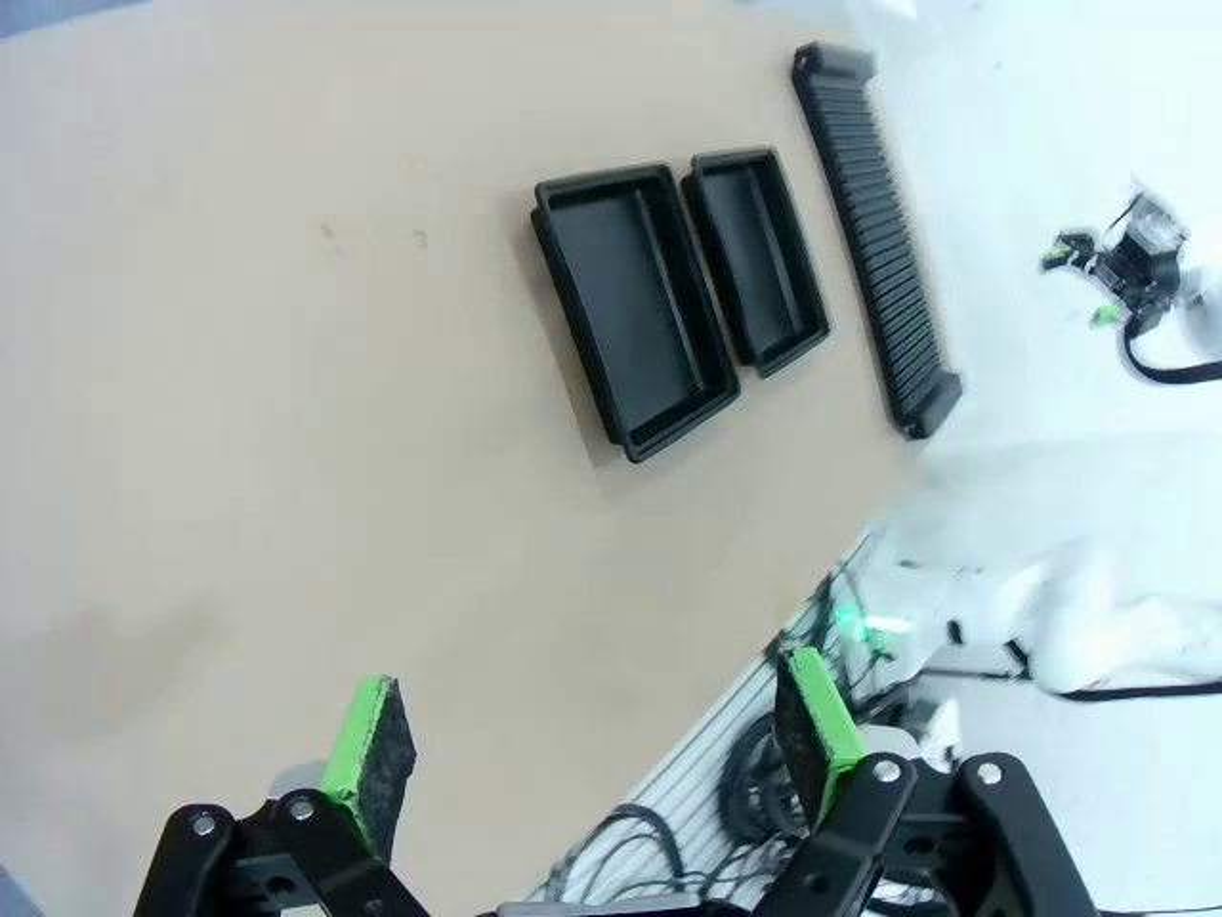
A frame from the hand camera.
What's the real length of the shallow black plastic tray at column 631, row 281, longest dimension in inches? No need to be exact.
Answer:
Estimated 7 inches.
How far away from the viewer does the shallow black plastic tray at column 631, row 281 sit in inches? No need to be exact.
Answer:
Somewhere near 19 inches.
